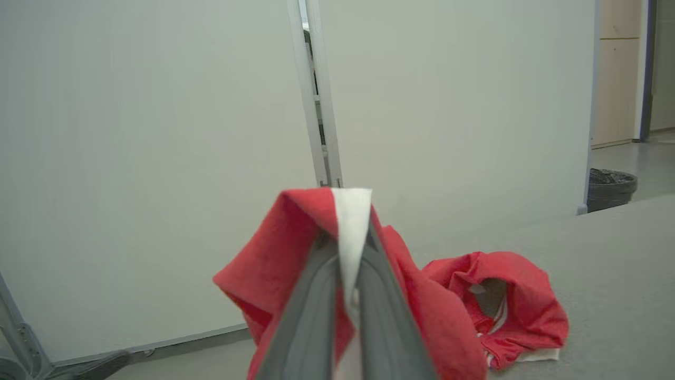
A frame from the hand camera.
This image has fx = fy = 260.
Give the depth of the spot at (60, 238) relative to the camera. 69.9 cm
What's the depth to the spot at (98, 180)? 69.1 cm
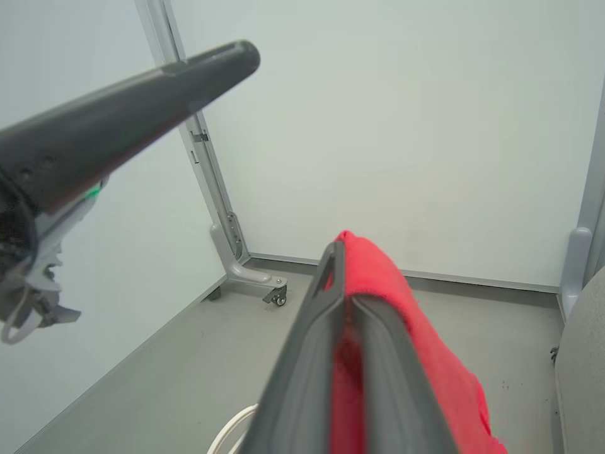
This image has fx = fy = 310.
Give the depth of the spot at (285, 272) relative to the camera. 111.1 cm
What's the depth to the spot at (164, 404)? 73.1 cm
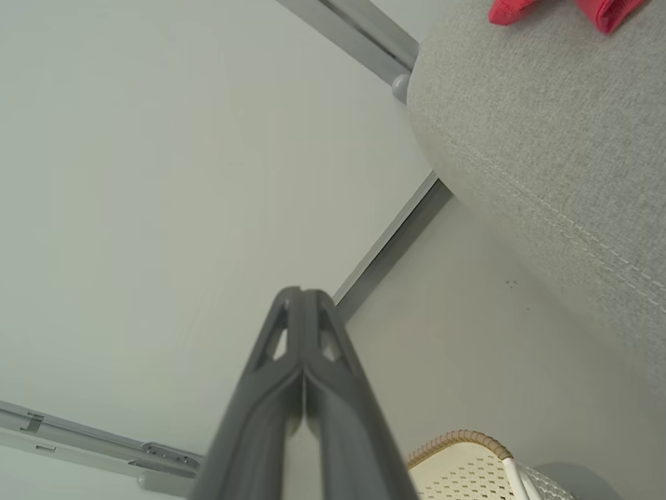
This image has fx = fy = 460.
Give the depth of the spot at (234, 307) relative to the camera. 90.0 cm
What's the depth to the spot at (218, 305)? 89.0 cm
